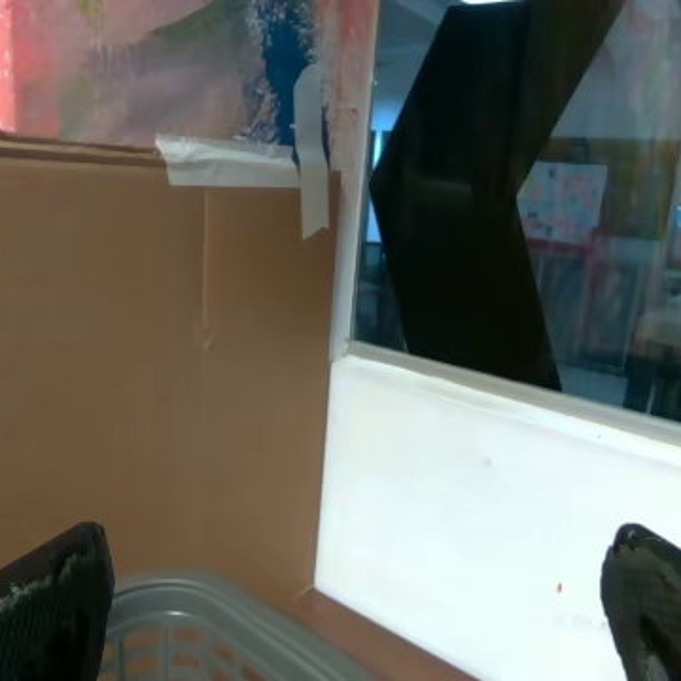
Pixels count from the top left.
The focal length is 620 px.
The TCP reaches the grey basket seen at x=192, y=630 after a tool-frame translation of 5.0 inches to the left, 13.4 inches down and 10.1 inches forward.
